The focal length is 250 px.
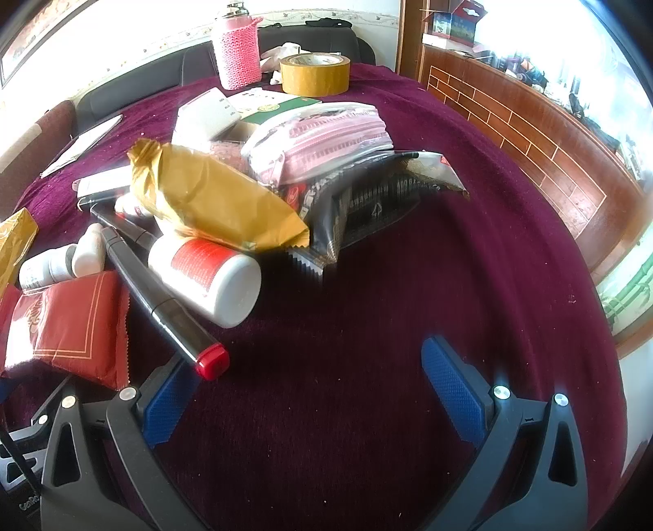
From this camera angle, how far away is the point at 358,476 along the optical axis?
0.079 meters

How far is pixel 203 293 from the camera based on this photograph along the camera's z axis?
9.5 centimetres

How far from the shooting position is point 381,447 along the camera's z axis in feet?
0.280

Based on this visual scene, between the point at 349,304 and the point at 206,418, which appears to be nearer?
the point at 206,418

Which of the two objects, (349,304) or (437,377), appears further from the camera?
(349,304)

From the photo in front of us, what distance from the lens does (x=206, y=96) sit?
0.140 metres

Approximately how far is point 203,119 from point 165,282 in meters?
0.121

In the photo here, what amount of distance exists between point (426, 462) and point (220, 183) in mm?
148

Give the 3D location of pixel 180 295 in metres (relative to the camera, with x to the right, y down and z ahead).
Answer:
(-0.060, 0.012, 0.101)

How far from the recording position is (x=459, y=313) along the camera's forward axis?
0.391 ft

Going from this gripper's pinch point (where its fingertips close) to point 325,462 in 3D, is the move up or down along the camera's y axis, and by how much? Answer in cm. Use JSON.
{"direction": "down", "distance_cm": 4.5}

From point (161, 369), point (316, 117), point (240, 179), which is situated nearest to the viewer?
point (161, 369)

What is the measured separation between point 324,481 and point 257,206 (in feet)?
0.399

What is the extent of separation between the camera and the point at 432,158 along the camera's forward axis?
12.5 cm

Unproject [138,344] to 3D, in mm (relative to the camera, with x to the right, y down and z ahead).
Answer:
(-98, 42, 111)

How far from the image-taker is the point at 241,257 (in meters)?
0.101

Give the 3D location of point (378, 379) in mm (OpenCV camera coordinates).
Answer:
(29, 50, 104)

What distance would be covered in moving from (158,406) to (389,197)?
0.154 metres

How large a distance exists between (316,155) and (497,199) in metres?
0.168

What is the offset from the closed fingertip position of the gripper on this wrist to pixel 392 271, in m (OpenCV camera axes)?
(0.043, -0.035, 0.006)

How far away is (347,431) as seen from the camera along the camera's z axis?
9.1cm

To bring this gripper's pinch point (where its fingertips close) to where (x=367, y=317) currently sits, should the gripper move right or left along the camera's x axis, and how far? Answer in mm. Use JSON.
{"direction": "right", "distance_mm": 25}

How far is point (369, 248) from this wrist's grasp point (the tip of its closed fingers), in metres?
0.060

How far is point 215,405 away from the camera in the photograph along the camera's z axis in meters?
0.097

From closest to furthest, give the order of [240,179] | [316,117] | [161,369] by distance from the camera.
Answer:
1. [161,369]
2. [240,179]
3. [316,117]

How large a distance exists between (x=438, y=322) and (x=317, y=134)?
116mm
